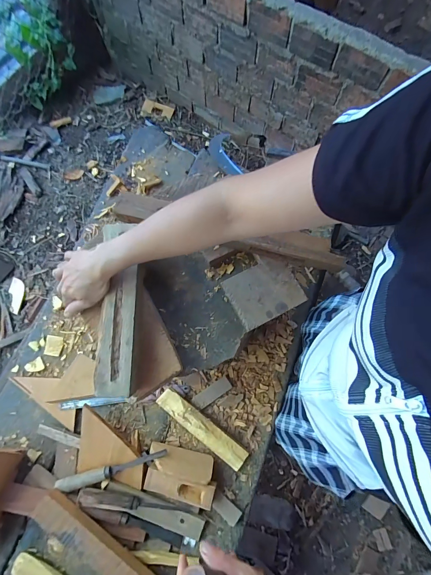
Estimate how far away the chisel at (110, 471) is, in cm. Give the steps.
Edge pixels: (54, 488), (167, 454)
True size: about 25.3 cm
Size in pixels = sqrt((167 - 54)^2 + (488 - 454)^2) = 118 px
Focal length: about 290 px
Depth = focal length * true size / size in pixels = 290 * 25.3 / 118 = 62.2 cm
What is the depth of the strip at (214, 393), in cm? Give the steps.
Edge pixels: (194, 406), (229, 381)
True size: about 10.2 cm
Size in pixels = sqrt((229 - 194)^2 + (406 - 381)^2) = 43 px
Depth = focal length * true size / size in pixels = 290 * 10.2 / 43 = 68.8 cm
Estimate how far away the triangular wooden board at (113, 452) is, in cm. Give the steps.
Edge pixels: (84, 407), (140, 488)
True size: about 21.9 cm
Size in pixels = sqrt((140 - 84)^2 + (488 - 407)^2) = 98 px
Depth = focal length * true size / size in pixels = 290 * 21.9 / 98 = 64.8 cm
